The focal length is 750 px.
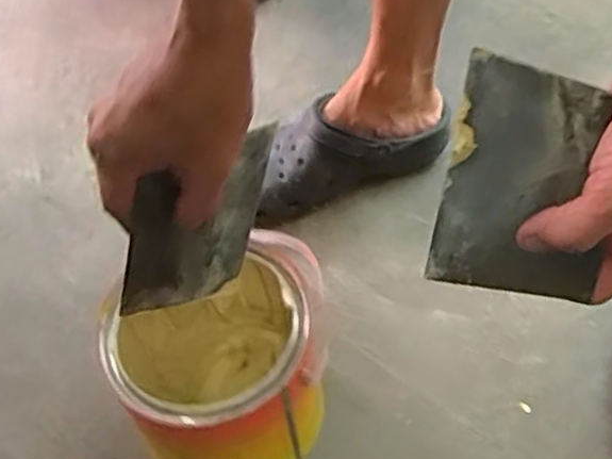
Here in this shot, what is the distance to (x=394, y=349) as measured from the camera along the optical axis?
0.714 m

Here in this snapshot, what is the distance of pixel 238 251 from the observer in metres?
0.537

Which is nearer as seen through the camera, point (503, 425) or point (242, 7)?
point (242, 7)

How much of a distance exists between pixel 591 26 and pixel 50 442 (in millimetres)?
813

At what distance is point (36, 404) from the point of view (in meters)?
0.706

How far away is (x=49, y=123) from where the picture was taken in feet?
3.024

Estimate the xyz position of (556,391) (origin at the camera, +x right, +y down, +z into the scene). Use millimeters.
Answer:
(232, 150, 680)

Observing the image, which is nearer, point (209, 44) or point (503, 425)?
point (209, 44)

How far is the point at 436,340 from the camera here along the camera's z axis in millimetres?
710

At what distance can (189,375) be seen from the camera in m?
0.708

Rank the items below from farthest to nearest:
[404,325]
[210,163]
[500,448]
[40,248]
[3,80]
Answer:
[3,80] > [40,248] > [404,325] > [500,448] > [210,163]

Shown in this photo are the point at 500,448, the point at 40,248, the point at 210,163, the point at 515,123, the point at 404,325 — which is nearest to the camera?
the point at 515,123

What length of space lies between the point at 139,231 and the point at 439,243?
181 millimetres

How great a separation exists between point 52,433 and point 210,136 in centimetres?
40.5

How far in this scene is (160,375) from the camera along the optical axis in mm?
692

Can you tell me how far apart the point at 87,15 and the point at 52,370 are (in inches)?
20.62

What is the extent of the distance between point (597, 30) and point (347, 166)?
1.372 ft

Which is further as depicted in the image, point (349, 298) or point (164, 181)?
point (349, 298)

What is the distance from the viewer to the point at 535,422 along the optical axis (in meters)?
0.668

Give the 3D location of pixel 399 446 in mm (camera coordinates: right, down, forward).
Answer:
(83, 191, 656)

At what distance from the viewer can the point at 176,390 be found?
701mm

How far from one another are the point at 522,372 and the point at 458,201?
14.28 inches

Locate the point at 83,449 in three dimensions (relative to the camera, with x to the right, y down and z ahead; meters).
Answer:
(-0.193, 0.193, 0.678)
